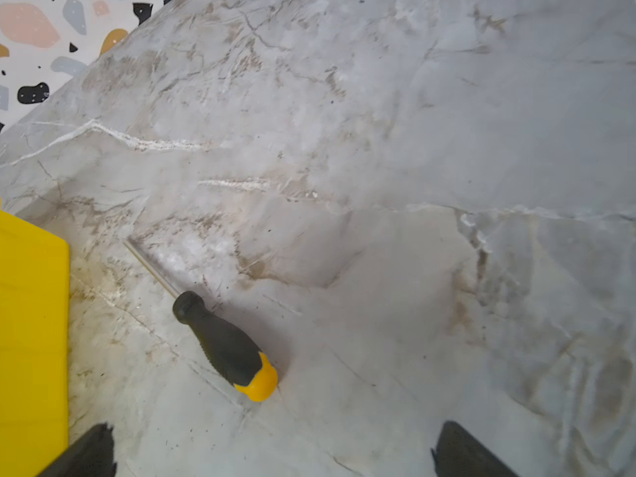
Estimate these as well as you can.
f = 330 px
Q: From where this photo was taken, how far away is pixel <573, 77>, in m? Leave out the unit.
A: 0.213
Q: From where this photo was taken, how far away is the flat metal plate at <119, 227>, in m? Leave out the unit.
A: Not found
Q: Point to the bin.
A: <16, 342>
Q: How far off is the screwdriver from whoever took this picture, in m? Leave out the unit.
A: 0.182
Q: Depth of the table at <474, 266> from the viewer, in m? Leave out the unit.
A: 0.188
